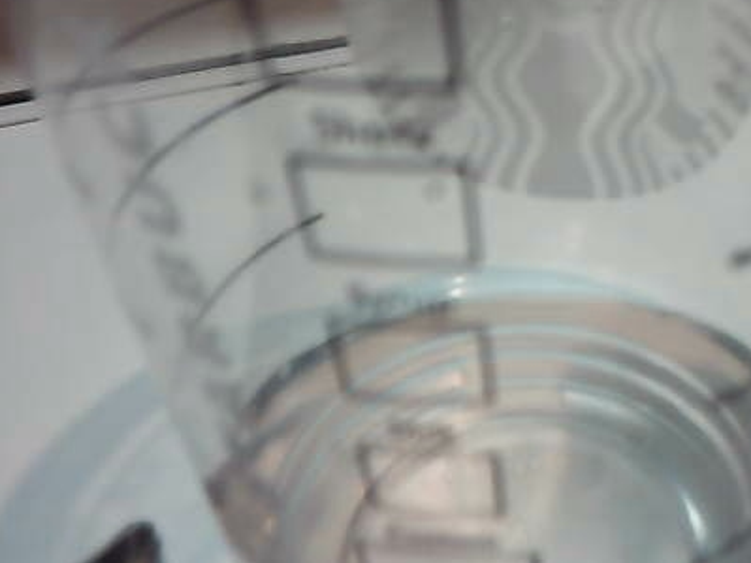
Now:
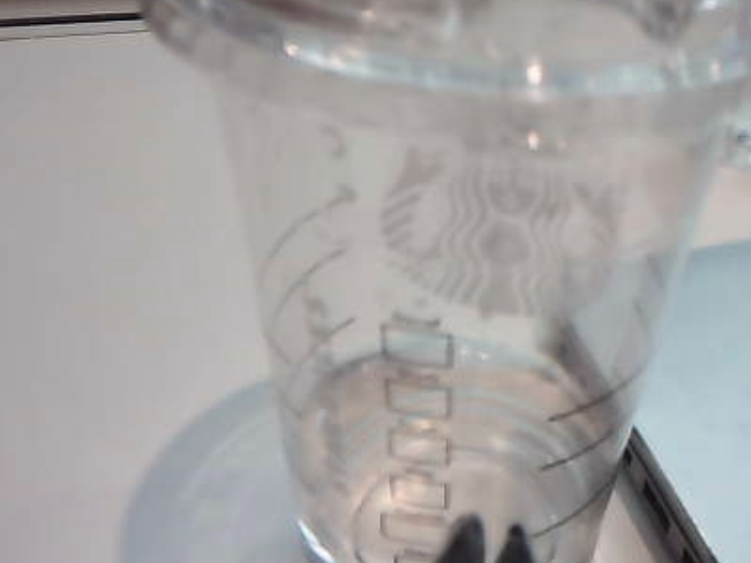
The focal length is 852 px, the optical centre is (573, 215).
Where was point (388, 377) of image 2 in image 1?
moved
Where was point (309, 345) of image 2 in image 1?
moved
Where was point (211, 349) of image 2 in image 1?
out of view
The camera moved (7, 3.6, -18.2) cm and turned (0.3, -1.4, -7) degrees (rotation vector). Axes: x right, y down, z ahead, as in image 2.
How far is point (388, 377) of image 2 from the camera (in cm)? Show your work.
Match in image 1: it moved, so can't triangulate
Depth ≈ 12.8 cm
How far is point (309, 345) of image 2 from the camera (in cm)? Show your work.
Match in image 1: it moved, so can't triangulate
Depth ≈ 13.1 cm
